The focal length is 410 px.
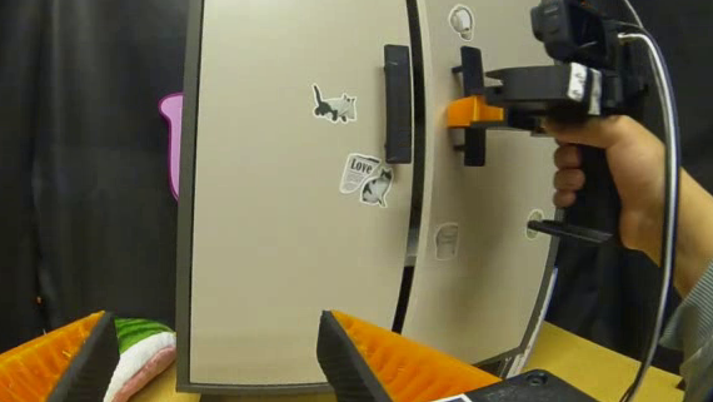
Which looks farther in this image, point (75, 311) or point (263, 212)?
point (75, 311)

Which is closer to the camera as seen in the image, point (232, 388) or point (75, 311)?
point (232, 388)

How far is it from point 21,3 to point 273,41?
639 mm

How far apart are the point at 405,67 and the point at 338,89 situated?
0.265 ft

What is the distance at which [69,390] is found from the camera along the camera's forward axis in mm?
77

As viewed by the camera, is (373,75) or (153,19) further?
(153,19)

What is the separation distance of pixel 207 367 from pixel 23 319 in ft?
1.904

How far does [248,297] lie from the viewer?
430mm

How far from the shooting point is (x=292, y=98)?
41.3cm

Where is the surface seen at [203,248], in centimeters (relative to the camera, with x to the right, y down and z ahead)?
(-16.1, 6.2, 40.7)

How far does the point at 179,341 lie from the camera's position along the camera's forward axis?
16.34 inches

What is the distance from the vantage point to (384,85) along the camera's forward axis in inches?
17.36

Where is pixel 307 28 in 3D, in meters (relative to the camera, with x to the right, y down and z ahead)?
(-0.045, -0.216, 0.407)

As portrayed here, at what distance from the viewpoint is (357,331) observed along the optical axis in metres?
0.144

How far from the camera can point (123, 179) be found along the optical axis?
74.4 cm

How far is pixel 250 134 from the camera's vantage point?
0.405 meters

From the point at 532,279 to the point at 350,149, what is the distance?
1.138 ft

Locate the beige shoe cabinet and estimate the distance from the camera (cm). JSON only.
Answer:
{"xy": [293, 212], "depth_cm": 43.1}
